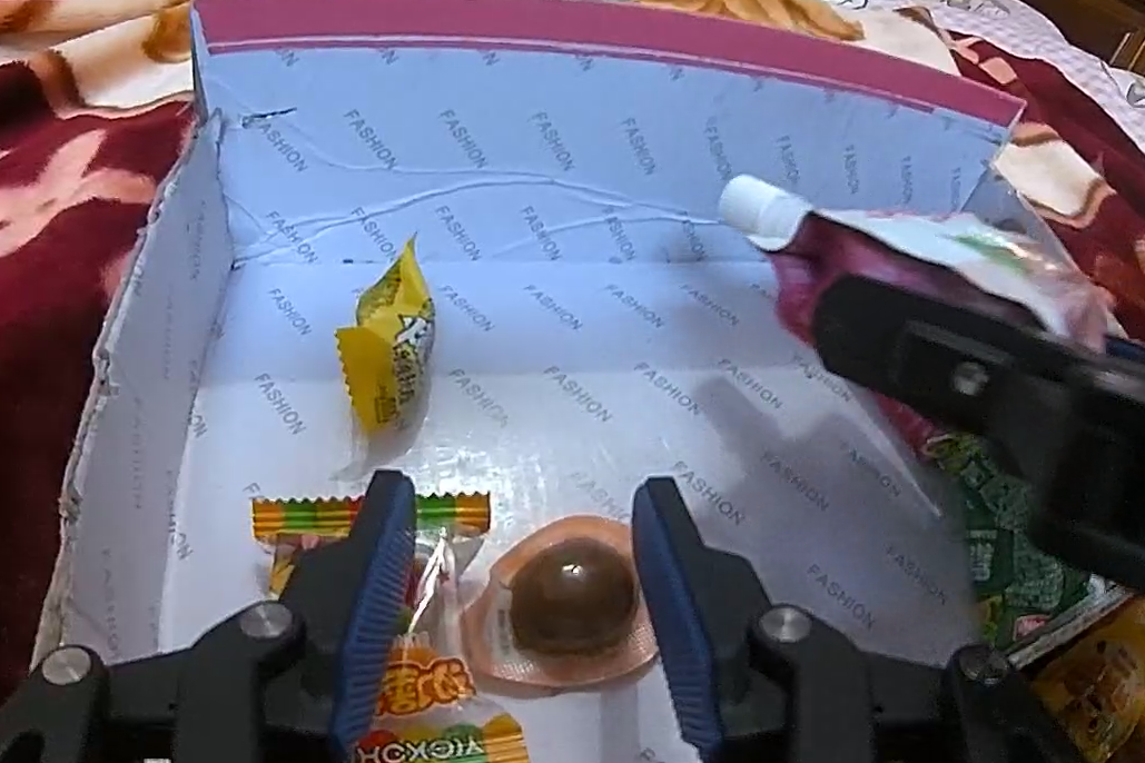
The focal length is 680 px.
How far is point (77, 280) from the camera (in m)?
0.176
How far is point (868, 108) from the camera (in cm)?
19.5
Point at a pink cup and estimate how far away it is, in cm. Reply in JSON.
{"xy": [570, 604], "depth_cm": 12.7}
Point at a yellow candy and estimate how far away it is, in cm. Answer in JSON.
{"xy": [390, 359], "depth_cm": 15.4}
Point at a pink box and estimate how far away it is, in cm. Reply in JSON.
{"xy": [603, 79], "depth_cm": 18.3}
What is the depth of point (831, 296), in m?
0.114
